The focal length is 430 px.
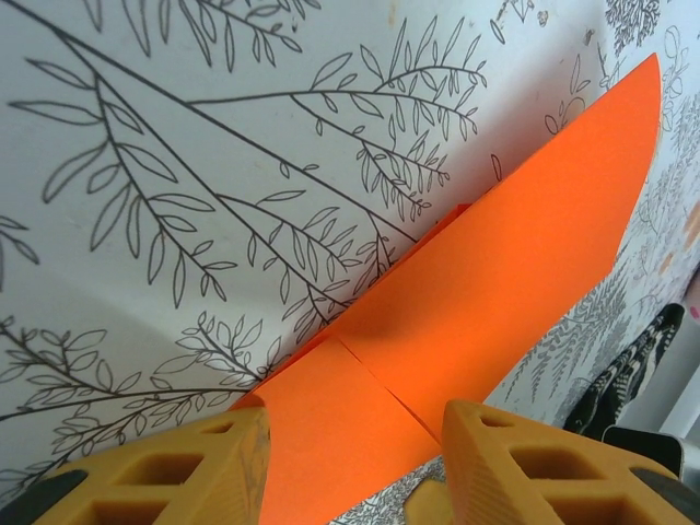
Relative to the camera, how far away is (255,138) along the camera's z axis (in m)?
0.067

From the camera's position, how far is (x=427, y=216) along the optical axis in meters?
0.103

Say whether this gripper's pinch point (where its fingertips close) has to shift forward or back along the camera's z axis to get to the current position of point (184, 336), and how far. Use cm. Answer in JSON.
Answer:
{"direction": "back", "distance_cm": 2.1}

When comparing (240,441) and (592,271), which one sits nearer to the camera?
(240,441)

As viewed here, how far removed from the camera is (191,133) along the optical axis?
0.197 feet

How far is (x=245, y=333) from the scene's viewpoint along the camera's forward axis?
8.1cm

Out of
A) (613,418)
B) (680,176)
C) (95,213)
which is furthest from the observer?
(613,418)

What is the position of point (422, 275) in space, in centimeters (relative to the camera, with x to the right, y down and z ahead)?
(1.9, 0.3, 10.3)

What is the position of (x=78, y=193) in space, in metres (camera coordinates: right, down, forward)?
(-0.034, -0.009, 0.054)

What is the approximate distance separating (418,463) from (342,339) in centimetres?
7.3

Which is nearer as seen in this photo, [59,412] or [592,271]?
[59,412]

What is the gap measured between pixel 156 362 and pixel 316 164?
0.142 ft

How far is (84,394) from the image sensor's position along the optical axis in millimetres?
66

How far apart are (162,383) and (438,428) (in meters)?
0.098

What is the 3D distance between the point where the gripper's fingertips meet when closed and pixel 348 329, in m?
0.020

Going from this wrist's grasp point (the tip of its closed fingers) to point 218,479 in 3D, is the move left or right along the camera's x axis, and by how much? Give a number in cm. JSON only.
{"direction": "left", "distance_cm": 2.1}

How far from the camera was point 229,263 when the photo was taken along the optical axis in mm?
73

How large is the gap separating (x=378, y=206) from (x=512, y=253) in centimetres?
5.4

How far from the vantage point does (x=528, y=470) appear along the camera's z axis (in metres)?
0.072

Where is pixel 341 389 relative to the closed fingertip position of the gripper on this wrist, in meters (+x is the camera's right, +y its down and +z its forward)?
(-0.003, -0.005, 0.009)

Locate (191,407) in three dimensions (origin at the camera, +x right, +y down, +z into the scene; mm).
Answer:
(-29, 27, 80)

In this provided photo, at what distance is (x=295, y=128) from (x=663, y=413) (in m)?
0.687

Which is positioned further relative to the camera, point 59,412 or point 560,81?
point 560,81

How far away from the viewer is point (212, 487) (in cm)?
6.2

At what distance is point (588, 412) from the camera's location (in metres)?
0.315

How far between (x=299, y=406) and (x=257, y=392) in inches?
0.48

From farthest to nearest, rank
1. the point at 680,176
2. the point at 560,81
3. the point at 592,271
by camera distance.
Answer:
the point at 680,176, the point at 592,271, the point at 560,81
